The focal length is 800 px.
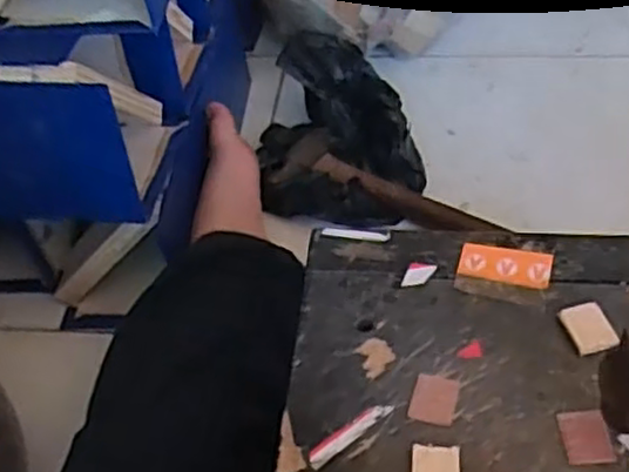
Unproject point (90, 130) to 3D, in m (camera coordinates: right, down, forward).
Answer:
(-0.145, -0.068, 0.529)

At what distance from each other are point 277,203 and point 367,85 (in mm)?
160

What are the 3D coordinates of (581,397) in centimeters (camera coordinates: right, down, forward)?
(11.7, 7.1, 34.6)

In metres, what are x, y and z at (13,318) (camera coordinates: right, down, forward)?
(-0.255, 0.070, 0.697)

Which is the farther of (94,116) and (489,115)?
(489,115)

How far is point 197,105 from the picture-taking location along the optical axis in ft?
2.269

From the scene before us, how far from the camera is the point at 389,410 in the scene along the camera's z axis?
353 millimetres

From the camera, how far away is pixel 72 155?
54.7cm

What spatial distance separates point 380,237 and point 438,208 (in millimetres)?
297

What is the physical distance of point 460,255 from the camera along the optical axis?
413 millimetres

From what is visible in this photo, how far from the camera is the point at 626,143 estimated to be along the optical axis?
0.768 meters

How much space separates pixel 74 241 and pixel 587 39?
590mm

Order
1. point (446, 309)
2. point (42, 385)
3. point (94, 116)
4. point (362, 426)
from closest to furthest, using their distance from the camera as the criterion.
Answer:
point (362, 426) → point (446, 309) → point (94, 116) → point (42, 385)

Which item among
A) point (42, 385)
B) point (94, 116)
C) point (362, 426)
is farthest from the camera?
point (42, 385)

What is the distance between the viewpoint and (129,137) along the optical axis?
632mm

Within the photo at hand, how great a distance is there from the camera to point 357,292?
1.313 feet

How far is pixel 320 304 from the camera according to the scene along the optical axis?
15.63 inches

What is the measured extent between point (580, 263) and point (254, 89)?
0.580 metres

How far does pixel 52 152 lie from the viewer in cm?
54.0

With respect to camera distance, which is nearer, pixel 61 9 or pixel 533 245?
pixel 533 245

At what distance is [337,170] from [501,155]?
0.167m

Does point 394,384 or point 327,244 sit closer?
point 394,384

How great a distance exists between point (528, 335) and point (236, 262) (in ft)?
1.007
